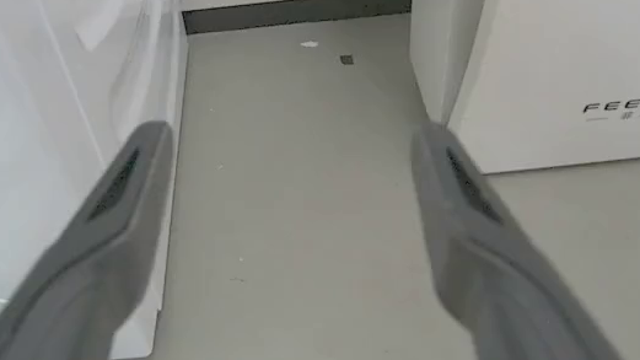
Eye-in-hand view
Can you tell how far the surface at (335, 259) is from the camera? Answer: 61.3 cm
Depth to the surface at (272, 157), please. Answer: 71.0 cm
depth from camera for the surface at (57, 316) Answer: 7.4 cm
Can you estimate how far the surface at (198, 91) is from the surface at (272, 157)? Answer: 16.5 cm
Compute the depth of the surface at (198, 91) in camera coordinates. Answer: 79.7 cm
